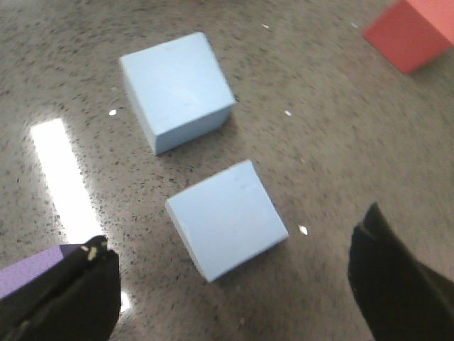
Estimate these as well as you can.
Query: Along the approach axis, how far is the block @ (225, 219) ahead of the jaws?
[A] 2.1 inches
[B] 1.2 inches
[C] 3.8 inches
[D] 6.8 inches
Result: [C]
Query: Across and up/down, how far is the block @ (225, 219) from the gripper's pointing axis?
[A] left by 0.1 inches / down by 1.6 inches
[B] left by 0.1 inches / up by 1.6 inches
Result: [A]
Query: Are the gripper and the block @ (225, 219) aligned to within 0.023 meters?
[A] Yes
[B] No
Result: [B]
